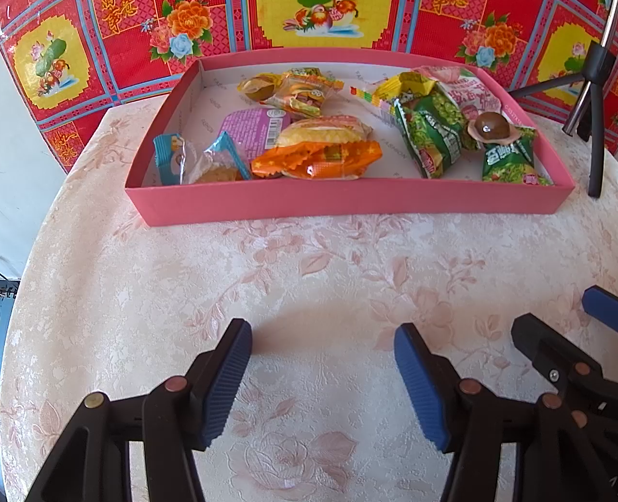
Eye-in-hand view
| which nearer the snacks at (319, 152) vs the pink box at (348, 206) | The snacks. |
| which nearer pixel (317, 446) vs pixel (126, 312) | Pixel (317, 446). |
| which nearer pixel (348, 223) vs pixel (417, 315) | Pixel (417, 315). |
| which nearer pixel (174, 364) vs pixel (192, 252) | Pixel (174, 364). |
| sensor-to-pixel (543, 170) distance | 16.6 cm. |
